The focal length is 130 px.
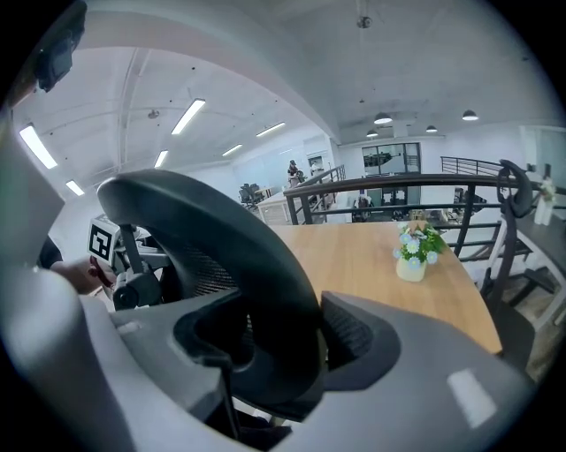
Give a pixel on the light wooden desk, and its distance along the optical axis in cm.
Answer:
[381, 256], 51.5 cm

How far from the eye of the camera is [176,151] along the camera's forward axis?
4.20m

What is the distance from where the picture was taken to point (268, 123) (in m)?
4.67

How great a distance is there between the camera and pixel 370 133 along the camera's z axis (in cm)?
488.5

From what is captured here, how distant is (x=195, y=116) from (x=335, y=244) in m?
4.86

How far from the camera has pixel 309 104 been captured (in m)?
1.68

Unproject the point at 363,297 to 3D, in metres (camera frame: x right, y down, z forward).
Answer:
(0.273, 0.245, 0.380)

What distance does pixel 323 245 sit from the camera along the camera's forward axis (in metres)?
0.72

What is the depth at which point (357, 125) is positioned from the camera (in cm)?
503.3

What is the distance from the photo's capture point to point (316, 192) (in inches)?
43.65

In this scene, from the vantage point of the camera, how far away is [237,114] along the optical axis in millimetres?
3529

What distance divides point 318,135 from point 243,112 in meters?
2.87

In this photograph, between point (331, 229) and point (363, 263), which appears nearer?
point (363, 263)

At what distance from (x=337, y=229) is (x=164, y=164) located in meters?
6.40

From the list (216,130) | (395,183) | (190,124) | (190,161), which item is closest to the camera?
(395,183)

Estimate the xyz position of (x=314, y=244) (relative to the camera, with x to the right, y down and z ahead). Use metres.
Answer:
(0.180, 0.117, 0.758)

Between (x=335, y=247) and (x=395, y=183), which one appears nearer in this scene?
(x=335, y=247)

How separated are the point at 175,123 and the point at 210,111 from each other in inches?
42.15
